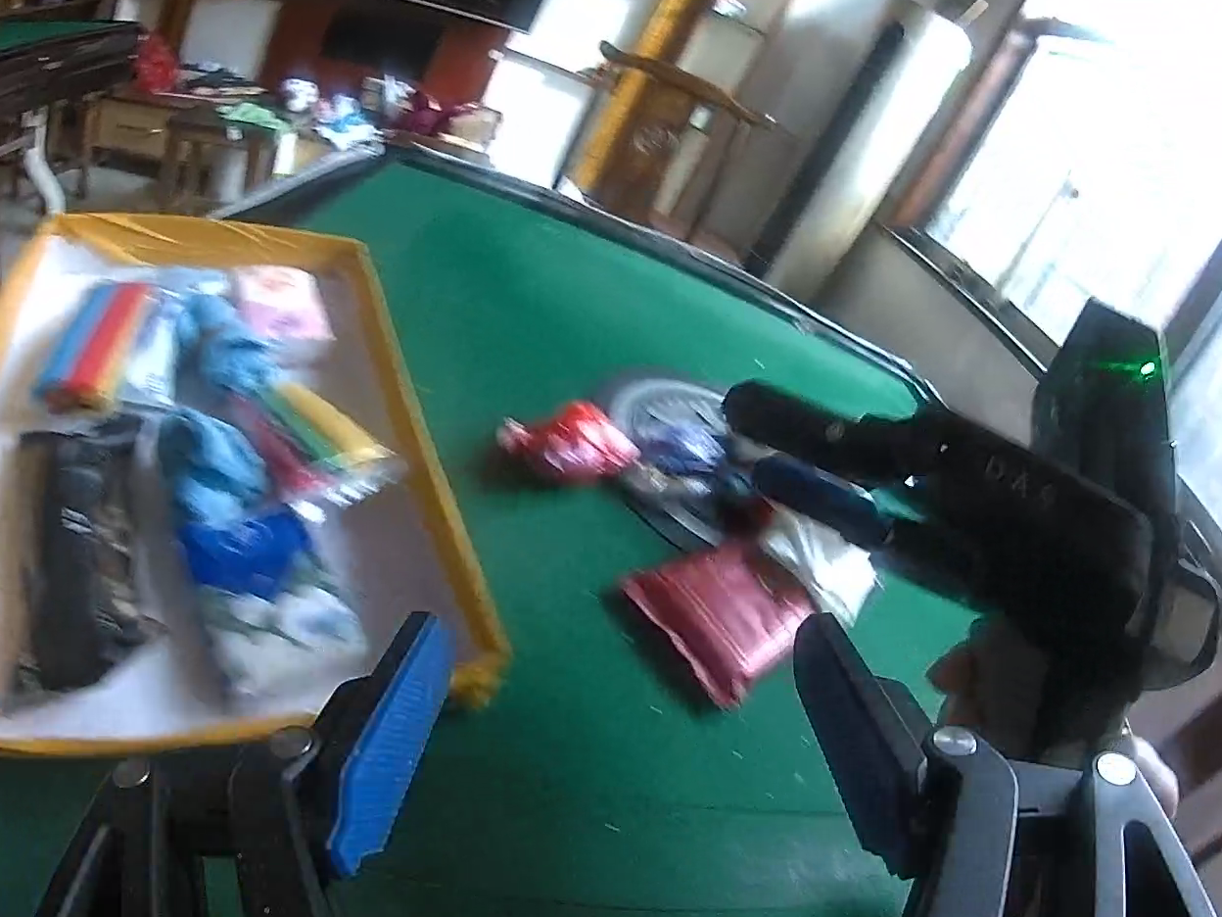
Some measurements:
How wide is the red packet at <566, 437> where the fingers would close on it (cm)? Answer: 4
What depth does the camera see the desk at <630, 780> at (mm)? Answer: 228
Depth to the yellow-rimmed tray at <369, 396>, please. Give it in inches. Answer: 11
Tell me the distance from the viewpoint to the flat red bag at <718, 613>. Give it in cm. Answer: 28
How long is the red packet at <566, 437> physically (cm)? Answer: 6
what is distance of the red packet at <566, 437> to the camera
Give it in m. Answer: 0.33
